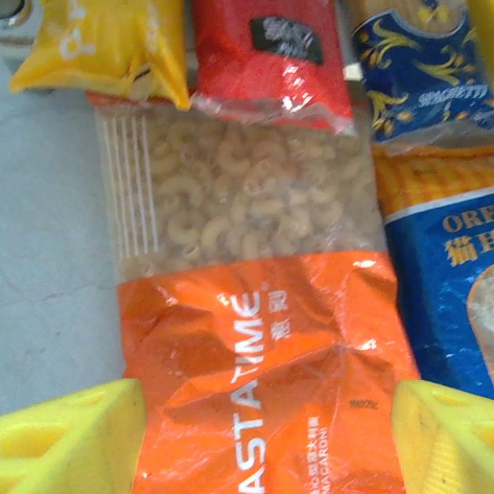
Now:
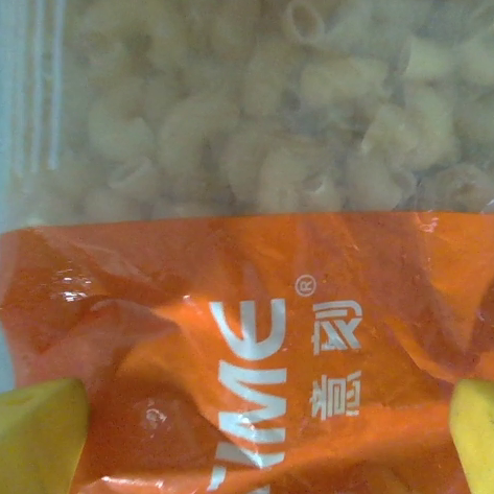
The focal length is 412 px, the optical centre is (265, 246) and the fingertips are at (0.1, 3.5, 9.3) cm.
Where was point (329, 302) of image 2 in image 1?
[273, 292]
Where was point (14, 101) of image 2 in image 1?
[129, 223]
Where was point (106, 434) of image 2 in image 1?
[183, 363]
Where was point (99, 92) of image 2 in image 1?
[170, 217]
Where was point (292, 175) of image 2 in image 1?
[253, 245]
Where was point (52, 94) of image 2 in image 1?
[150, 219]
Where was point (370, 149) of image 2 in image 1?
[280, 232]
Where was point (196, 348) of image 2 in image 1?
[223, 317]
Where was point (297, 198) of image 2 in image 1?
[256, 254]
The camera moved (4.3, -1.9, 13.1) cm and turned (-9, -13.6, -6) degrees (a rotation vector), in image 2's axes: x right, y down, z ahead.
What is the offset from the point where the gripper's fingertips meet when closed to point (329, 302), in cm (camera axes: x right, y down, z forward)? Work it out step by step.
Same point in image 1: (273, 292)
Lens distortion: small
With the camera's turn undone = (273, 292) rotated by (9, 13.6, 6) degrees = (371, 233)
Parallax in y = 233 − 302 = -69 px
Pixels from centre = 233 − 246 = -13 px
Depth = (focal length × move down − pixels from centre × move ahead) ÷ parallax = (412 × (-1.9) − (-13) × 13.1) ÷ (-69) = (-782.8 − (-170.3)) ÷ (-69) = -612.5 ÷ (-69) = 8.9 cm
Right of the camera = (x − centre x) × depth ÷ focal length = (329 − 265) × 8.9 ÷ 412 = 1.4 cm
Down from the camera = (y − centre y) × depth ÷ focal length = (302 − 246) × 8.9 ÷ 412 = 1.2 cm
From the fingertips = (right, down, depth) − fingertips = (1.4, 1.2, 8.9) − (0.1, 3.5, 9.3) = (1.3, -2.3, -0.4) cm
Would the fingertips close on that exact spot? no
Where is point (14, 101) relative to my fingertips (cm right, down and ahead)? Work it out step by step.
Same point in image 1: (129, 223)
Lens distortion: small
With the camera's turn undone = (129, 223) rotated by (9, 13.6, 6) degrees = (236, 151)
Parallax in x = 236 − 14 = 222 px
Pixels from centre = 236 − 265 = -29 px
Depth = (focal length × move right − pixels from centre × move ahead) ÷ parallax = (412 × 4.3 − (-29) × 13.1) ÷ 222 = (1771.6 − (-379.9)) ÷ 222 = 2151.5 ÷ 222 = 9.7 cm
Right of the camera = (x − centre x) × depth ÷ focal length = (14 − 265) × 9.7 ÷ 412 = -5.9 cm
Down from the camera = (y − centre y) × depth ÷ focal length = (101 − 246) × 9.7 ÷ 412 = -3.4 cm
From the fingertips = (right, down, depth) − fingertips = (-5.9, -3.4, 9.7) − (0.1, 3.5, 9.3) = (-6.0, -6.9, 0.4) cm
Would the fingertips close on that exact spot? no
